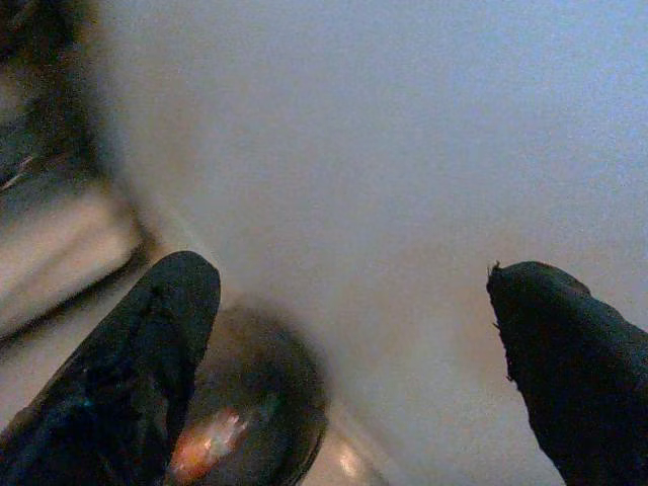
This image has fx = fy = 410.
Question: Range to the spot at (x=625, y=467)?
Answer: 6.3 cm

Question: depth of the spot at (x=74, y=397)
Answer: 5.7 cm

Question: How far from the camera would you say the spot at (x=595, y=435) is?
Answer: 6.7 cm

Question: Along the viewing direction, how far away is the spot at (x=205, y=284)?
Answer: 9.6 cm

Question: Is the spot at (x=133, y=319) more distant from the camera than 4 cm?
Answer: yes

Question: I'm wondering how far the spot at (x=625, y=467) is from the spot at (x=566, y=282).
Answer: 3.3 cm

